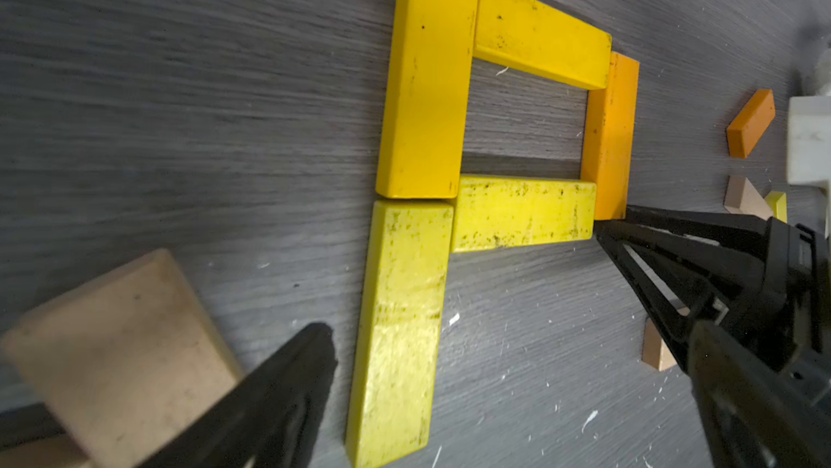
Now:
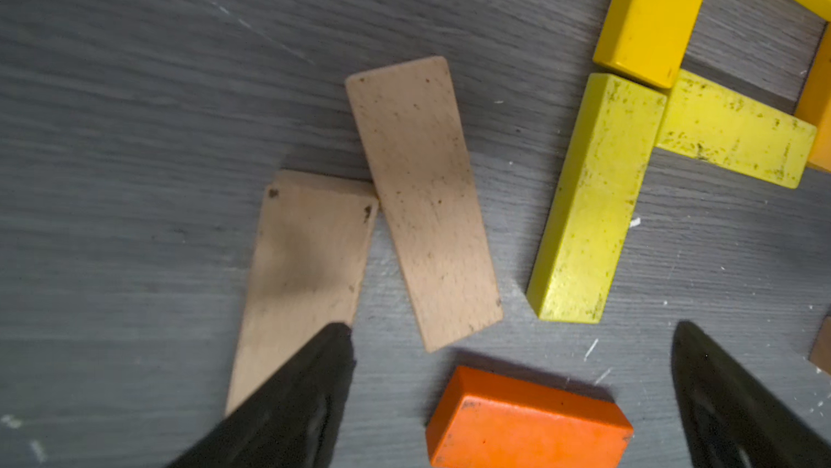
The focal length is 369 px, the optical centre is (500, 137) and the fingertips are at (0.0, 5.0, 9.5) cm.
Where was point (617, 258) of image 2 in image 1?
[432, 374]
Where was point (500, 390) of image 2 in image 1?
out of view
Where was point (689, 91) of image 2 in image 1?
[474, 195]
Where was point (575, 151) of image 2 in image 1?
[369, 286]
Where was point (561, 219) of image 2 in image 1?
[364, 361]
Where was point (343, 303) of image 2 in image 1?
out of view
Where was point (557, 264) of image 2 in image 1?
[365, 411]
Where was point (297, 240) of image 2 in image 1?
out of view
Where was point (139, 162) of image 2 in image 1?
out of view
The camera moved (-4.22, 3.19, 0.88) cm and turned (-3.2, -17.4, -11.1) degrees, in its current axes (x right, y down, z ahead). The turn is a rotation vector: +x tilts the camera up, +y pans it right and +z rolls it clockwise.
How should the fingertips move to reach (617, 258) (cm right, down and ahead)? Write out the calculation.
In image 1: (432, 374)
Lens distortion: small
Corrected for the turn = (432, 374) rotated by (3.2, 17.4, 11.1) degrees = (505, 334)
Disparity in x = 505 - 617 = -112 px
Pixels from centre = 505 - 500 = 5 px
Depth = (focal length * move right - pixels from centre * move ahead) / disparity = (369 * (-4.22) - 5 * 0.88) / (-112) = (-1557.18 - 4.4) / (-112) = -1561.58 / (-112) = 13.9 cm
Right of the camera ≈ 4.4 cm
Down from the camera ≈ 4.3 cm
From the fingertips = (right, down, depth) - fingertips = (4.4, 4.3, 13.9) - (0.0, 5.0, 9.5) = (4.4, -0.7, 4.4) cm
Between the fingers? no
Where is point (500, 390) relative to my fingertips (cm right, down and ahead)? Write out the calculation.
In image 1: out of view, so can't triangulate
Depth ≈ 14.4 cm
Right of the camera ≈ 0.0 cm
Down from the camera ≈ 9.2 cm
From the fingertips = (right, down, depth) - fingertips = (0.0, 9.2, 14.4) - (0.0, 5.0, 9.5) = (0.0, 4.2, 4.9) cm
Between the fingers? no
